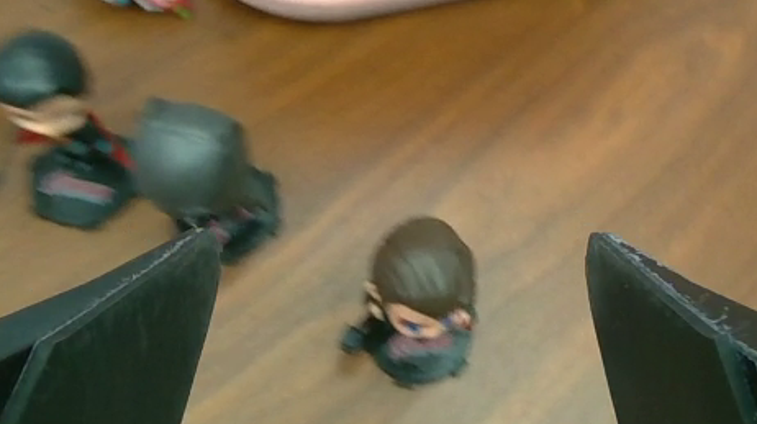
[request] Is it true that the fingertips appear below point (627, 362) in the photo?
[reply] No.
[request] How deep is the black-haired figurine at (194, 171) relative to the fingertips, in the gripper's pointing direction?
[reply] ~77 millimeters.
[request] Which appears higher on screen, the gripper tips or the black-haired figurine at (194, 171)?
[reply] The black-haired figurine at (194, 171).
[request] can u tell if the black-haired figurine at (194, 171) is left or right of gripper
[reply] Left.
